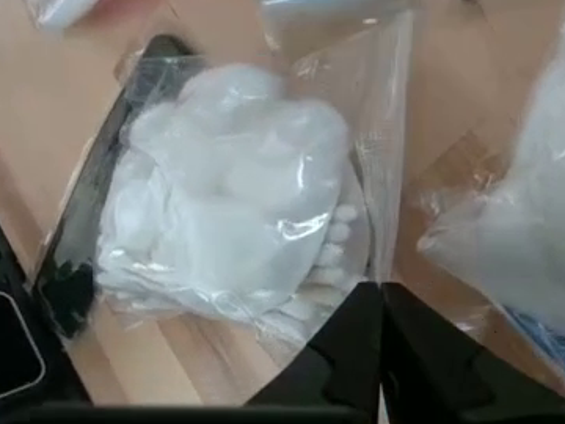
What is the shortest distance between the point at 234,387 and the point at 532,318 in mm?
104

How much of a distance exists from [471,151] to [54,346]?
0.183 meters

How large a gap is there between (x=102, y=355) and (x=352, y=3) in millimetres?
158

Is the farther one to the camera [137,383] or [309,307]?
[137,383]

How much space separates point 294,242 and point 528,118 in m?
0.053

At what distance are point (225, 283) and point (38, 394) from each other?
130 millimetres

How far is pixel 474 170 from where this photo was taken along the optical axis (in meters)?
0.117

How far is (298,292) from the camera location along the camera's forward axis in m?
0.116

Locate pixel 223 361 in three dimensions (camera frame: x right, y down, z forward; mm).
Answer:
(-19, 49, 169)

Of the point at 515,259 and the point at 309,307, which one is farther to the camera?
the point at 309,307

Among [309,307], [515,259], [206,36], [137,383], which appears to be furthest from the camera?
[137,383]

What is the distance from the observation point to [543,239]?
0.085m

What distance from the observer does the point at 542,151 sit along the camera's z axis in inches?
3.41

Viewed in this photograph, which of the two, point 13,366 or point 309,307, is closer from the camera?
point 309,307

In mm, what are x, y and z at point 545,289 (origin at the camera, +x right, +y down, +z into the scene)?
(47, 14, 87)

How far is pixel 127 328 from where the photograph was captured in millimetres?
194

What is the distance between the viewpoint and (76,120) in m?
0.200

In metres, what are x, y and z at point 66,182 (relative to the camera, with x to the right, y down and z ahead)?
(-0.083, -0.011, 0.207)

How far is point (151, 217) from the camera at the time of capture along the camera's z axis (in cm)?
13.0

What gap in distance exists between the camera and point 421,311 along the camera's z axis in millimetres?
87

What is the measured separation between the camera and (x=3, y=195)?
23.2 cm

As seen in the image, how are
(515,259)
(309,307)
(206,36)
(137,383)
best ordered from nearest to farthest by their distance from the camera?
(515,259)
(309,307)
(206,36)
(137,383)

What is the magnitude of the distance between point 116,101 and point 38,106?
0.155 feet
